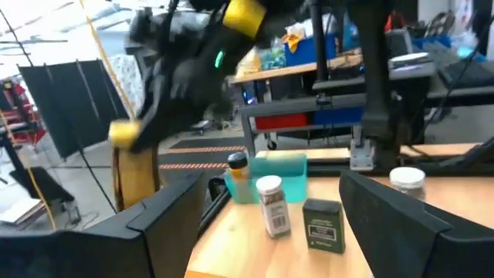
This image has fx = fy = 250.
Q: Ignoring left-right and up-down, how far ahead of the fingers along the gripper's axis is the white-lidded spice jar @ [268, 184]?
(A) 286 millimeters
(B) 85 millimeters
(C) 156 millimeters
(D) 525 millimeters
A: A
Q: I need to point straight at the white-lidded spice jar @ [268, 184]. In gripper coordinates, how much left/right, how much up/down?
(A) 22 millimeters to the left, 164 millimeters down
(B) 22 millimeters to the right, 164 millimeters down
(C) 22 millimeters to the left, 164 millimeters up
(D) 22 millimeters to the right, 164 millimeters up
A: B
